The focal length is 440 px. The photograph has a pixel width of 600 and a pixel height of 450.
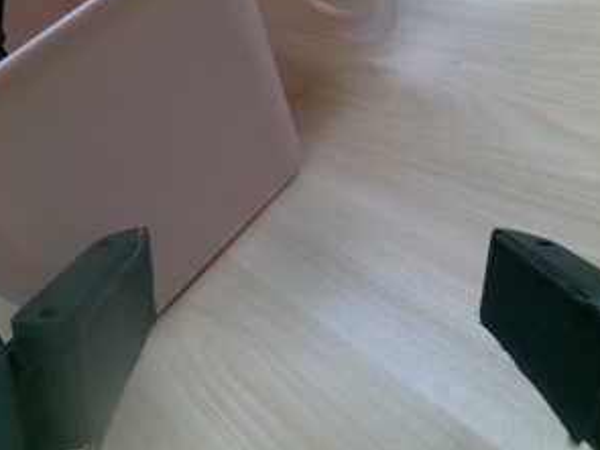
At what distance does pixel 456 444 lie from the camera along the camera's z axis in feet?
0.48

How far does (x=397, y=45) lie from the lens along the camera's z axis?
0.27 meters

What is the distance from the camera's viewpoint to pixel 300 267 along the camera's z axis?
201 millimetres

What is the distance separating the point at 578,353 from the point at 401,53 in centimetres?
23.0

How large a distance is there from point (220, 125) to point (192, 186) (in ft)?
0.09

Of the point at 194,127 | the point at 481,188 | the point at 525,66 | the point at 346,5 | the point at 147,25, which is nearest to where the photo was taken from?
the point at 147,25

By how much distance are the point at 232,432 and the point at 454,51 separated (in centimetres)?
23.0

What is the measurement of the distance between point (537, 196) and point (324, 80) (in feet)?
0.47

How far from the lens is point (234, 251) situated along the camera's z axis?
21.6 cm

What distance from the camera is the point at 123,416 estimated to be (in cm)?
18.2

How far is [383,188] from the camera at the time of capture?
214 mm

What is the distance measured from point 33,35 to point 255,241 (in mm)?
220

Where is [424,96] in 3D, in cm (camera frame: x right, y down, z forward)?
(6.7, -7.0, 24.3)

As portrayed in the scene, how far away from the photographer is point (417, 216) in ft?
0.66

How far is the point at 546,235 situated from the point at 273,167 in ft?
0.40

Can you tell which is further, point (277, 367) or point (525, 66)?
point (525, 66)

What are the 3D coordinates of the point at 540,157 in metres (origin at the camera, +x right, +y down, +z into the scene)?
(0.106, -0.030, 0.201)

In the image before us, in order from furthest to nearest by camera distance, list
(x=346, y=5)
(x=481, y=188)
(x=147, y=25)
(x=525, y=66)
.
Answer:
(x=346, y=5) > (x=525, y=66) > (x=481, y=188) > (x=147, y=25)

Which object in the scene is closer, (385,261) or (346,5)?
(385,261)

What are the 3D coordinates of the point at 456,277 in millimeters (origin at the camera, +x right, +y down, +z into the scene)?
(62, 21, 179)

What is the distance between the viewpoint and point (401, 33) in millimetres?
280

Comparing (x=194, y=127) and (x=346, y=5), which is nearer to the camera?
(x=194, y=127)

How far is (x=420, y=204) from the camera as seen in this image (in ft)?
0.67
